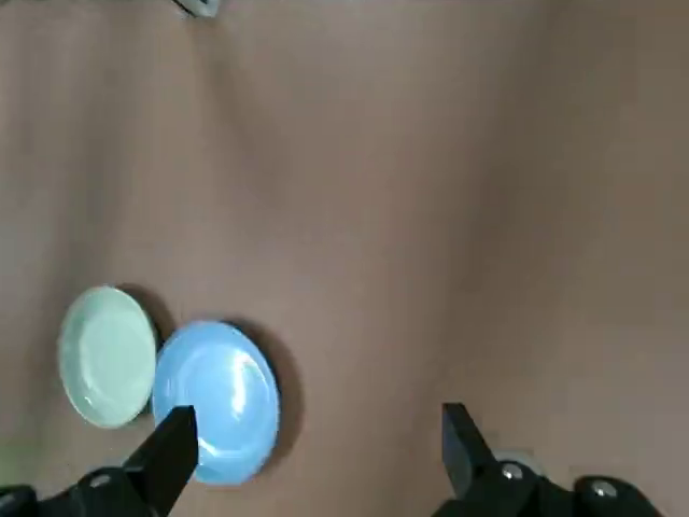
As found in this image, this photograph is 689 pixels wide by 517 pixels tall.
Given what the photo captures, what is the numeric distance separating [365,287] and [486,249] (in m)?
0.14

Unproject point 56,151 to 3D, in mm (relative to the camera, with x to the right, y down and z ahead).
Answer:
(-480, -181, 685)

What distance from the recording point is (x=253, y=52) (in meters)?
0.55

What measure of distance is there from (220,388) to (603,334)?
0.44 metres

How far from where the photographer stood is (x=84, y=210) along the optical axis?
0.65m

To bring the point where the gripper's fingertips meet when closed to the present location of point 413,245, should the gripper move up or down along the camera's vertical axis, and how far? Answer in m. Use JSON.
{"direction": "up", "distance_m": 0.071}

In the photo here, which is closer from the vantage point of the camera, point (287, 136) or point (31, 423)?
point (287, 136)

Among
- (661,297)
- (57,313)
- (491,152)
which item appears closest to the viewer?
(661,297)

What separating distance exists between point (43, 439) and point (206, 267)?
420 mm

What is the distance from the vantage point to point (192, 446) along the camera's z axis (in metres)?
0.14

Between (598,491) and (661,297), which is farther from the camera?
(661,297)

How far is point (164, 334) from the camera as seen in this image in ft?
1.91

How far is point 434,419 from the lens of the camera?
1.428ft

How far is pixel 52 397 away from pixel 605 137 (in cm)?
83.4

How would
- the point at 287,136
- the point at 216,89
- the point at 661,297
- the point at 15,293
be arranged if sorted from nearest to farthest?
the point at 661,297
the point at 287,136
the point at 216,89
the point at 15,293

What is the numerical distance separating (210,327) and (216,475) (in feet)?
0.60

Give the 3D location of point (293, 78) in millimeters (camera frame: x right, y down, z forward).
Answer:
(-66, -229, 521)

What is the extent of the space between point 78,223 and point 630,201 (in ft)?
2.43

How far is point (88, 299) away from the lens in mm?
620

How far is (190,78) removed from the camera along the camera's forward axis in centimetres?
58.5

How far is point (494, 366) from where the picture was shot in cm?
41.5

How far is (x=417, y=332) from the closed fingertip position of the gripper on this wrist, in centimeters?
30.4

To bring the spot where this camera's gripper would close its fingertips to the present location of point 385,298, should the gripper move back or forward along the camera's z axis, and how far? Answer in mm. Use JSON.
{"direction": "forward", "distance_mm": 306}

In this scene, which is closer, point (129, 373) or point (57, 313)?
point (129, 373)

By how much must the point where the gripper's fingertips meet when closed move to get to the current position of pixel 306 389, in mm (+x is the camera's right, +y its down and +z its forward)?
(-38, 99, 339)

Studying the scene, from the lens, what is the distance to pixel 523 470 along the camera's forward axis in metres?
0.10

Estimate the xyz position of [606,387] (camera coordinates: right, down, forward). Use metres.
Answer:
(0.239, 0.116, 0.379)
